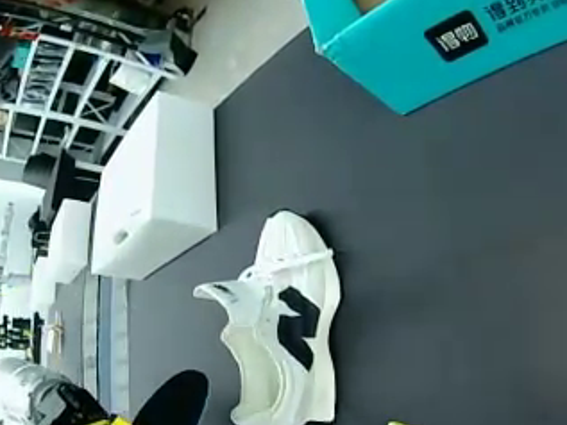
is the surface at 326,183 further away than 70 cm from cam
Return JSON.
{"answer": false}
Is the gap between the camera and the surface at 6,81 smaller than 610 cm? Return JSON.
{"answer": true}
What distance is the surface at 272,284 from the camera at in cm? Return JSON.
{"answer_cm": 44}
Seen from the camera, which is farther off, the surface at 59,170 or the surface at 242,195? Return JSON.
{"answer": "surface at 59,170"}
